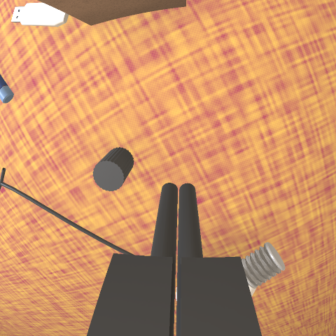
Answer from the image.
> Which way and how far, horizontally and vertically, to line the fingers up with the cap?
3.7 cm to the left, 1.3 cm up
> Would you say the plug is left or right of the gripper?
left
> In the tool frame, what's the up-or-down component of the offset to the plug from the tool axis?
11.4 cm up
